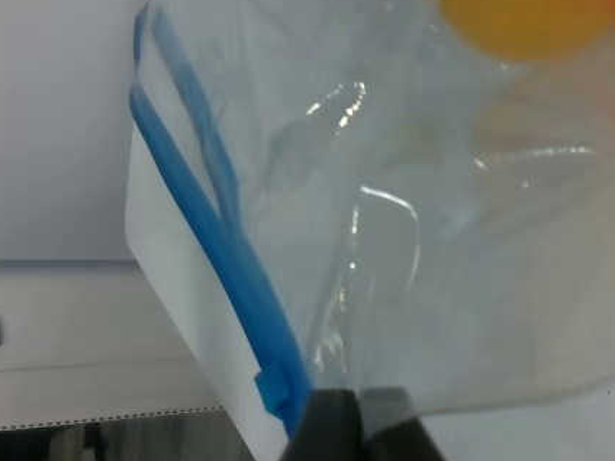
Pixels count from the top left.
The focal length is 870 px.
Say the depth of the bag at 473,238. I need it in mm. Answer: Roughly 295 mm
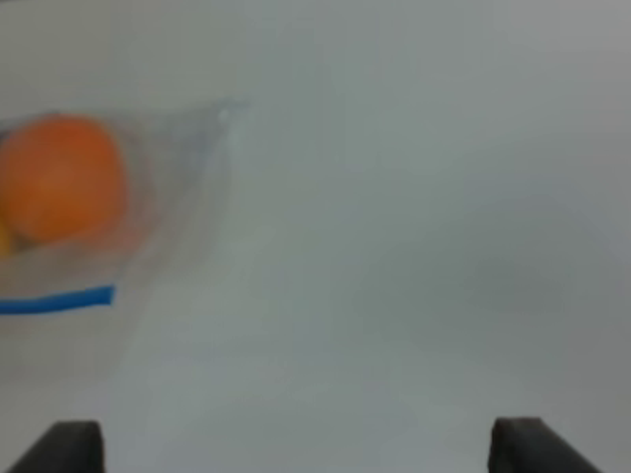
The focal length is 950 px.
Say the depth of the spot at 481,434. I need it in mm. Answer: Roughly 398 mm
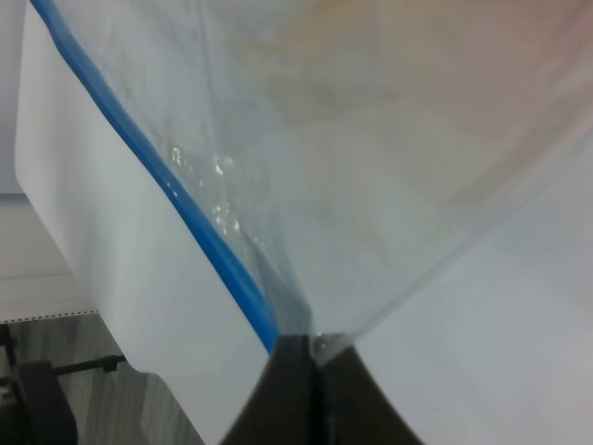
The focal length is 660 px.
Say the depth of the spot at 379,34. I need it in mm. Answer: Roughly 250 mm
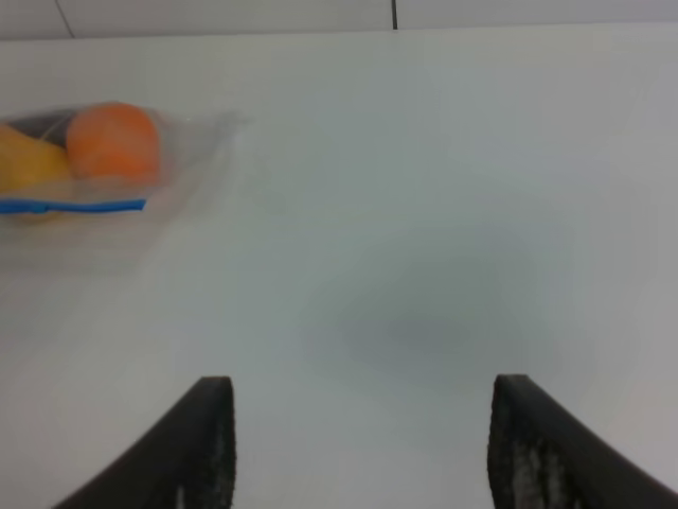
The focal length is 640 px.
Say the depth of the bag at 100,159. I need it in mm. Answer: Roughly 501 mm
